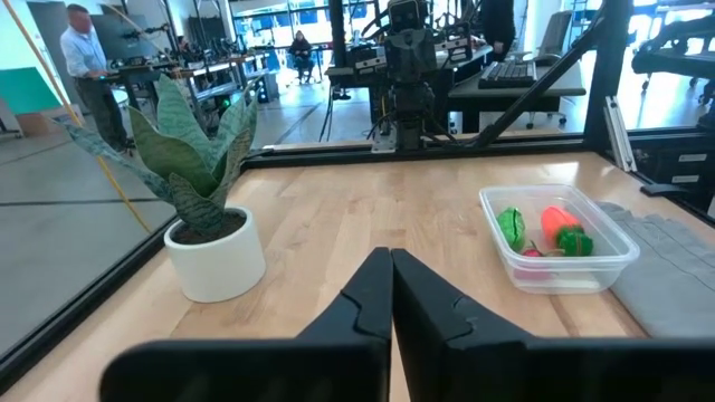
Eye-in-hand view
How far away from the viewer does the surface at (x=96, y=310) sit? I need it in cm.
40.3 cm
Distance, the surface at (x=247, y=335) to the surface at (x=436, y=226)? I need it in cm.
28.0 cm
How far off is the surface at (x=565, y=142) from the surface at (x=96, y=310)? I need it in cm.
81.1 cm
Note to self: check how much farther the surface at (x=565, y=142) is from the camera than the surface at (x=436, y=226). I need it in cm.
21.7 cm
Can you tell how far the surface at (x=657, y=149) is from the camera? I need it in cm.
68.6 cm
